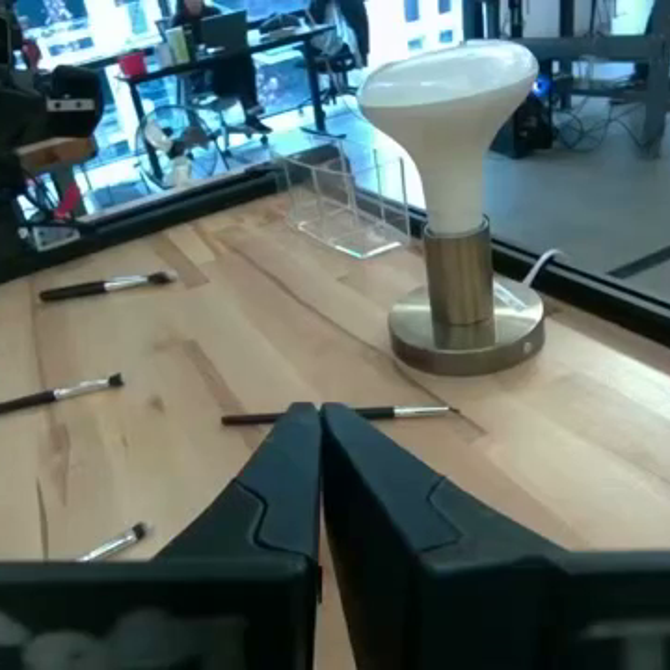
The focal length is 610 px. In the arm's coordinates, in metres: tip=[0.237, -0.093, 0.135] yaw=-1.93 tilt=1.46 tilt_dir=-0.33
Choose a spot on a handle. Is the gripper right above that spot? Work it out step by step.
Handle: pixel (36, 399)
Going straight down, the gripper lands: below the picture
Gap right in the picture ≈ -0.217 m
Gap up in the picture ≈ 0.280 m
Picture right, in the arm's axes = (cos(yaw), sin(yaw)) = (cos(-1.93), sin(-1.93)) = (-0.352, -0.936)
Picture up, in the arm's axes = (-sin(yaw), cos(yaw)) = (0.936, -0.352)
Move = gap right × picture right + gap up × picture up = -0.217 × (-0.352, -0.936) + 0.280 × (0.936, -0.352) = (0.338, 0.105) m
Goal = tip + move = (0.237, -0.093) + (0.338, 0.105) = (0.575, 0.012) m
Length of the move = √(0.338² + 0.105²) = 0.354 m
Lined up (within 0.02 m)? 0.354 ≥ 0.02, so no
